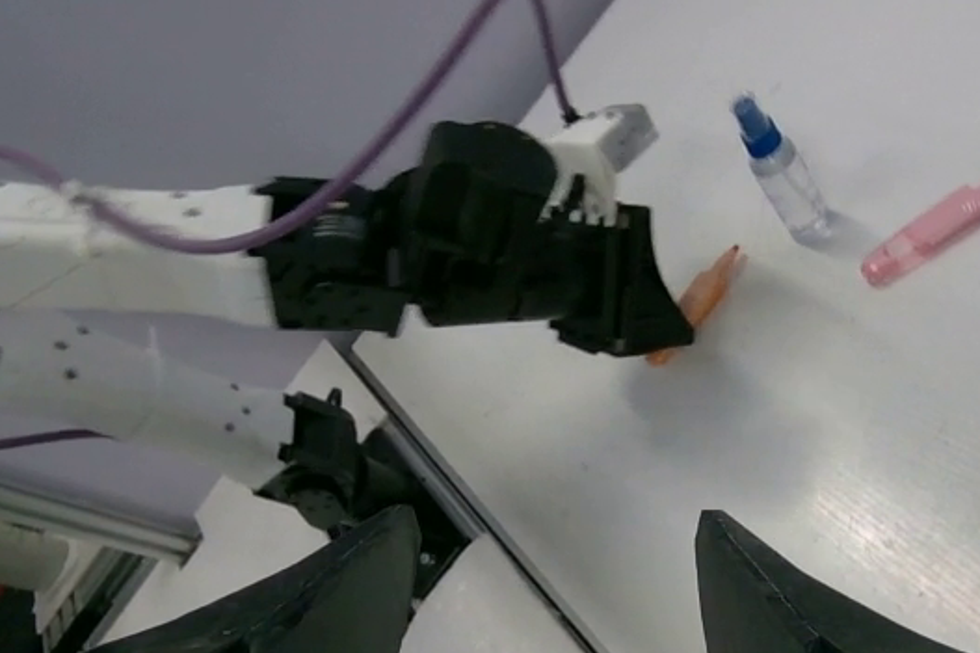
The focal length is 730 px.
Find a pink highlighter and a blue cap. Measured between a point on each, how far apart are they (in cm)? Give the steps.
Pink highlighter: at (964, 211), depth ≈ 46.1 cm
Blue cap: at (761, 136), depth ≈ 45.6 cm
Difference across the image ≈ 13.8 cm
Depth difference = 46.1 - 45.6 = 0.5 cm
Straight-line distance = √(difference across the image² + depth difference²) = √(13.8² + 0.5²) = 13.8 cm
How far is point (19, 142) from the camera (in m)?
0.616
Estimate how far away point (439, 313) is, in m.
0.434
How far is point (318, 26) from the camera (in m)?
0.702
